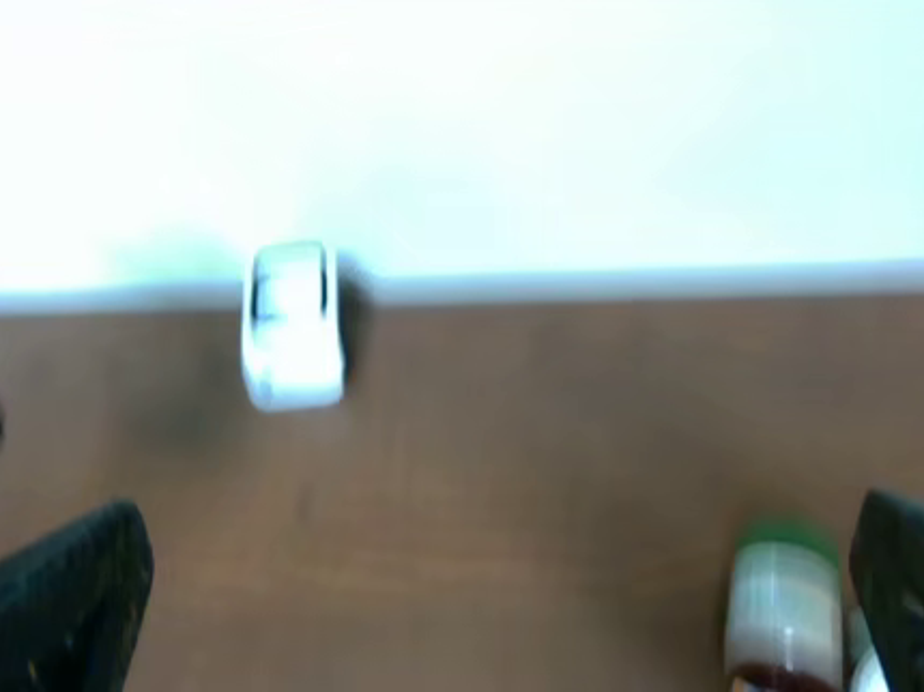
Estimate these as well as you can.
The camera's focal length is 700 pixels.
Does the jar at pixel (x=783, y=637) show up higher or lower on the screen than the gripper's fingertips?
The jar at pixel (x=783, y=637) is lower in the frame.
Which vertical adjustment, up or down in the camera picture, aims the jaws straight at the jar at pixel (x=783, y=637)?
Down in the wrist-cam view.
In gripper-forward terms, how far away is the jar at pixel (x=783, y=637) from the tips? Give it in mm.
Around 220 millimetres to go.
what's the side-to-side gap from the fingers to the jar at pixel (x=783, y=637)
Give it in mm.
I'd say 173 millimetres right.
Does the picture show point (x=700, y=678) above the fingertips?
No.
